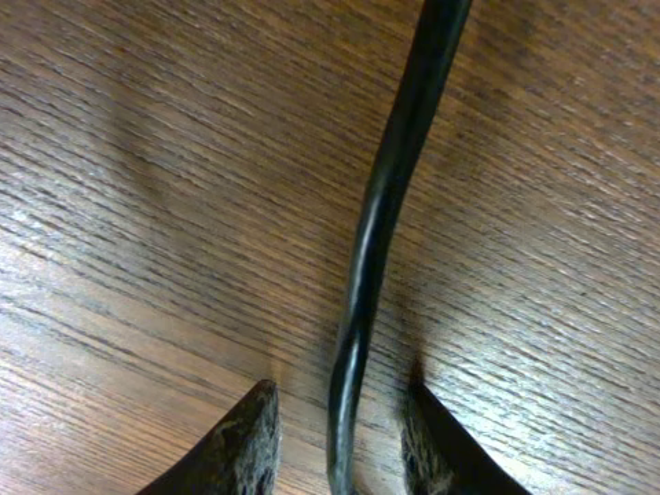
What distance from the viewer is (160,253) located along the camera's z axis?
88 millimetres

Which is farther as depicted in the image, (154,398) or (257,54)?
(154,398)

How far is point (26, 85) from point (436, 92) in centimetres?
6.9

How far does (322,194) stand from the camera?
0.254 ft

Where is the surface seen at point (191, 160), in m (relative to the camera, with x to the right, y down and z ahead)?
(-0.024, -0.015, 0.079)

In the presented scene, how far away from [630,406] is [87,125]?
11.6cm

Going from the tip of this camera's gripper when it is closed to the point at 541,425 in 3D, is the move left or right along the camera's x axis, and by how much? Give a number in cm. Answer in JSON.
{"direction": "right", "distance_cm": 4.1}

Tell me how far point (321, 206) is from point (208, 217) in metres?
0.021

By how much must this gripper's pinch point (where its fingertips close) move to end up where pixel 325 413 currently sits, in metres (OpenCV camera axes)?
(-0.004, 0.002, 0.003)

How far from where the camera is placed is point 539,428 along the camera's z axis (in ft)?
0.300

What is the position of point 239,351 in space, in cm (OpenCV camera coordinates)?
(-1.9, 2.2, 9.4)

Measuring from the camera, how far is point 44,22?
0.073 metres

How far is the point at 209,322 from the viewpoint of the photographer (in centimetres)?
9.2

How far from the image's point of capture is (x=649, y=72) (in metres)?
0.062

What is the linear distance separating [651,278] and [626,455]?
43 millimetres

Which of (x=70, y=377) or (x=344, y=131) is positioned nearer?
(x=344, y=131)

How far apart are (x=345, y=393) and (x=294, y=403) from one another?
0.015 meters

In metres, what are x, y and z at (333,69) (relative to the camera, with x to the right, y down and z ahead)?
(0.001, -0.028, 0.069)

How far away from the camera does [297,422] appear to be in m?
0.100

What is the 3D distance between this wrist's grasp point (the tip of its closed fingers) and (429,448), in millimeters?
27

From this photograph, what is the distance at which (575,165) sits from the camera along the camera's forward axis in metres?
0.069

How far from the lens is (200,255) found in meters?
0.086

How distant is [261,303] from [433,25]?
0.188 feet

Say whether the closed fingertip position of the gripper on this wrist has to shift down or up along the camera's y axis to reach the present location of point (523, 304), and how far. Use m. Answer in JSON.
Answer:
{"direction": "up", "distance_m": 0.023}
